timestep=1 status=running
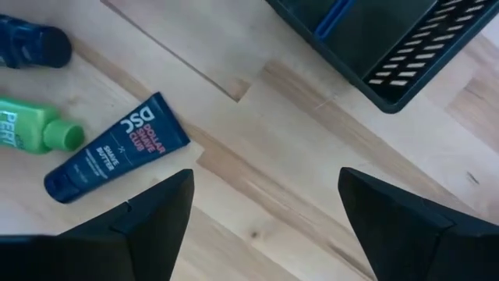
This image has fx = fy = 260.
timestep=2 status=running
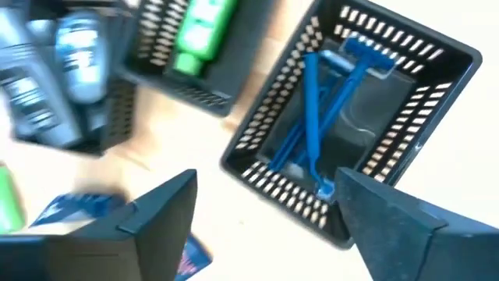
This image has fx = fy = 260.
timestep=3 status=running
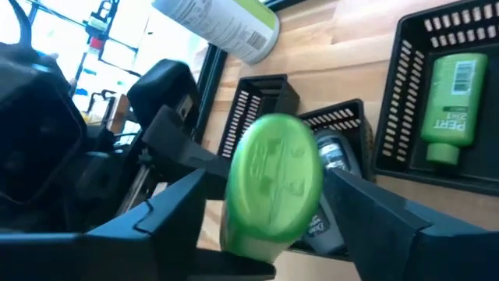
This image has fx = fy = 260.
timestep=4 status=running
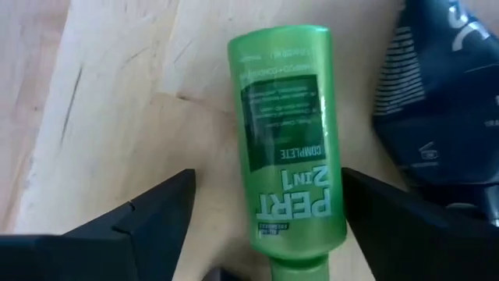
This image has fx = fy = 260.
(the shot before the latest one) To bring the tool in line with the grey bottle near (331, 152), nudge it right.
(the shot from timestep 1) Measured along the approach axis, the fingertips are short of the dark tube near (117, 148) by 7.8 cm.
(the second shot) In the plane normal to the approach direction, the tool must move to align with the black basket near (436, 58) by 12.0 cm to the right and 4.8 cm up.
